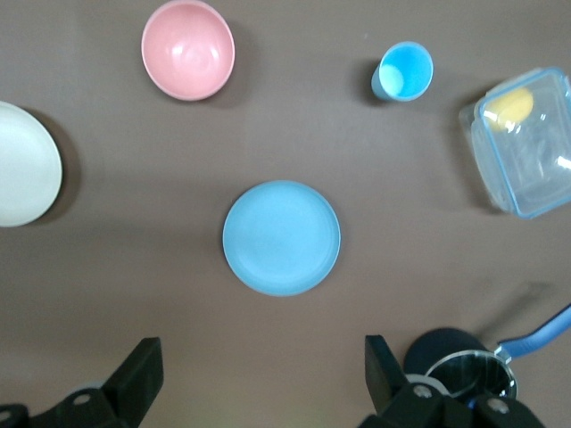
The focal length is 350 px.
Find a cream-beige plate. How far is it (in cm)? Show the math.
Position in the image: (22, 164)
Edge pixels: (31, 114), (31, 222)
Size in the image = 222 - 114 = 108 px
True size ≈ 17.4 cm
Depth = focal length · true size / size in the image = 350 · 17.4 / 108 = 56.4 cm
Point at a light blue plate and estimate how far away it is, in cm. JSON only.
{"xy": [281, 237], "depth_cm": 60.6}
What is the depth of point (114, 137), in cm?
56.8
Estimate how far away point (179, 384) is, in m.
0.658
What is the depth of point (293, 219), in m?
0.600
